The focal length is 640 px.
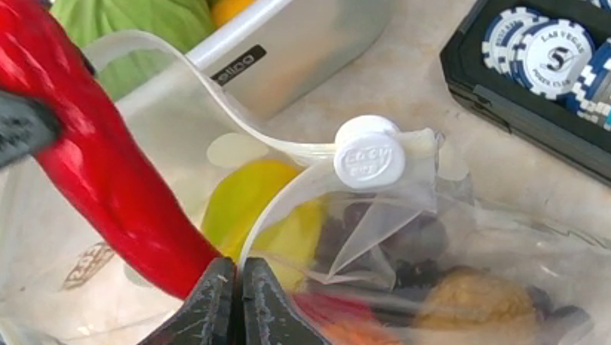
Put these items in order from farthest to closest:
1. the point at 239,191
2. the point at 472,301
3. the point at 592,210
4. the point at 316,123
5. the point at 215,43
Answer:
the point at 316,123, the point at 592,210, the point at 472,301, the point at 215,43, the point at 239,191

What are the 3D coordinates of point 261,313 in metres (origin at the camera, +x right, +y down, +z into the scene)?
(-0.008, 0.024, 0.108)

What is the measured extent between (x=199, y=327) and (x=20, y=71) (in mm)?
97

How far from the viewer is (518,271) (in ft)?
1.134

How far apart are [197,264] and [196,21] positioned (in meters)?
0.187

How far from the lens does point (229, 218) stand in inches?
10.86

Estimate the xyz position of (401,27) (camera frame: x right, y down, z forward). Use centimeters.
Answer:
(6.1, -9.4, 42.2)

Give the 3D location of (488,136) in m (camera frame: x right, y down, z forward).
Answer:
(0.107, -0.021, 0.386)

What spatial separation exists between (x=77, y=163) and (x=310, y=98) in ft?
0.907

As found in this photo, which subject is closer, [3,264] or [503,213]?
[3,264]

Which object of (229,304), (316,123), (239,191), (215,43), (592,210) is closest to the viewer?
(229,304)

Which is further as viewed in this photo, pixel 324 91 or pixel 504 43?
pixel 324 91

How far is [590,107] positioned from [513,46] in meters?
0.053

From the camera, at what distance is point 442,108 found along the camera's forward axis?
40.0 centimetres

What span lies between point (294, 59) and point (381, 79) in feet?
0.252

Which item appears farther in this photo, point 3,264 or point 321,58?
point 321,58

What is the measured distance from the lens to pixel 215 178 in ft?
0.923

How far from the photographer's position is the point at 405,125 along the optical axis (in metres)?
0.406

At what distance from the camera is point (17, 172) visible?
0.222 m

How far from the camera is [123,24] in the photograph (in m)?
0.324

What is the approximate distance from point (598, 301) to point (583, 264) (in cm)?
2.0

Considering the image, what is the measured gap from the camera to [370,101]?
41.8 centimetres

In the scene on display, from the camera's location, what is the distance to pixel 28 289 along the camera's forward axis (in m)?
0.232
